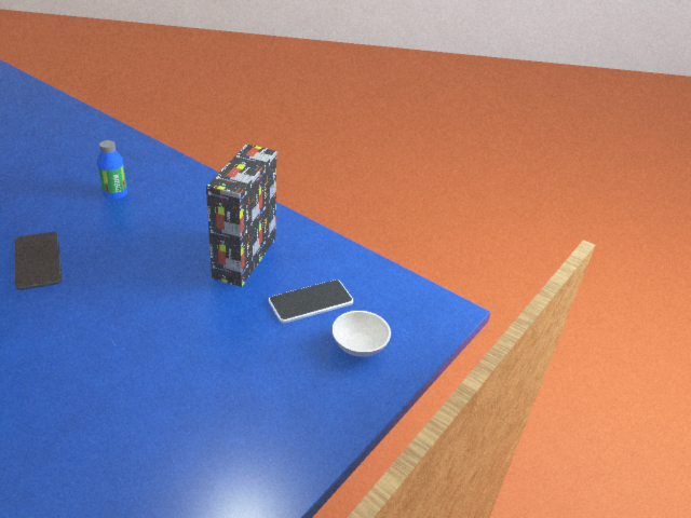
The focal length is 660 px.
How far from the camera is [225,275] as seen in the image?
1.219 meters

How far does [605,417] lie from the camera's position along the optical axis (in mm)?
1910

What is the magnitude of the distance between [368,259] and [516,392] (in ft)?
1.354

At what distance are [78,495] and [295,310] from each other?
1.500 ft

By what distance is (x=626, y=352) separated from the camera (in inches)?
83.81

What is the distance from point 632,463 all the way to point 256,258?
121.6cm

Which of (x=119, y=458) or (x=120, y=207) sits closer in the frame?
(x=119, y=458)

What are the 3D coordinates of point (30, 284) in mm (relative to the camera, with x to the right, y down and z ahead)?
(-558, 45, 1174)

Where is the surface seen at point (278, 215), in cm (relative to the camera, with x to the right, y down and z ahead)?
(-14.4, -9.3, 141.5)

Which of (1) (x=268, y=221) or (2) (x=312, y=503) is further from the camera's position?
(1) (x=268, y=221)

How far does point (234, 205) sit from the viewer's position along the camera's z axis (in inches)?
43.90

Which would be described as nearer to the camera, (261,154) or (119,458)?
(119,458)

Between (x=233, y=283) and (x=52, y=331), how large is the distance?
0.316 m

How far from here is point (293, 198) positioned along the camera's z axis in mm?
2688

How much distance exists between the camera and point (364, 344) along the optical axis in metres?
1.126

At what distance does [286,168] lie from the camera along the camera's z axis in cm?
286.4

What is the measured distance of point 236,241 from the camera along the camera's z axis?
1160 millimetres
